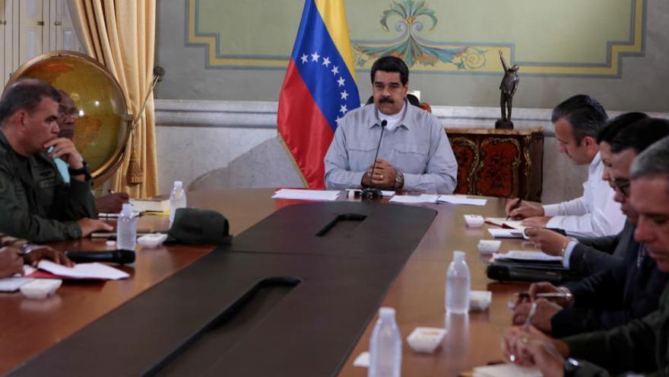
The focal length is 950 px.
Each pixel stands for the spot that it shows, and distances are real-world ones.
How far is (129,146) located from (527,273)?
4276mm

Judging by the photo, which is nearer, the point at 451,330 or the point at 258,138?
the point at 451,330

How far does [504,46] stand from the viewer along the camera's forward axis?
21.3ft

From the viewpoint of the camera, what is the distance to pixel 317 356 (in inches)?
75.7

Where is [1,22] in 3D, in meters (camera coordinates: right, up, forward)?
(-1.96, 0.98, 5.58)

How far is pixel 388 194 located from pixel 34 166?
1.75 meters

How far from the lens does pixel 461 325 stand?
2.15 meters

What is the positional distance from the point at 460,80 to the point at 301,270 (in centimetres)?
406

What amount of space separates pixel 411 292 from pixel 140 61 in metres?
4.48

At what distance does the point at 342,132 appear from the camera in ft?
16.5

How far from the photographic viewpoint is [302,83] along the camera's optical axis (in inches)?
238

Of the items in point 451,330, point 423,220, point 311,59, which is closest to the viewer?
point 451,330

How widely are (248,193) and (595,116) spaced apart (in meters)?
1.70

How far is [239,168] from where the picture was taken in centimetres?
693

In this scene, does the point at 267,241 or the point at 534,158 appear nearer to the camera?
the point at 267,241

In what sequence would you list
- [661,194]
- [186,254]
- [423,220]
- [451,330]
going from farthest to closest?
[423,220], [186,254], [451,330], [661,194]

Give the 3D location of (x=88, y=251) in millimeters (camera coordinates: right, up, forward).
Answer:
(-735, -188, 2832)

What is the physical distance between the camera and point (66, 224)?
320 centimetres

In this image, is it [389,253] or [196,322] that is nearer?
[196,322]

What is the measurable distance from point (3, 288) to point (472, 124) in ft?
15.0

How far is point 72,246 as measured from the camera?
10.00 ft

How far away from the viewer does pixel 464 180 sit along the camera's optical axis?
606 cm

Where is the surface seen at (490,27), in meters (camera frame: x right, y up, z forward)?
(1.07, 1.10, 6.50)
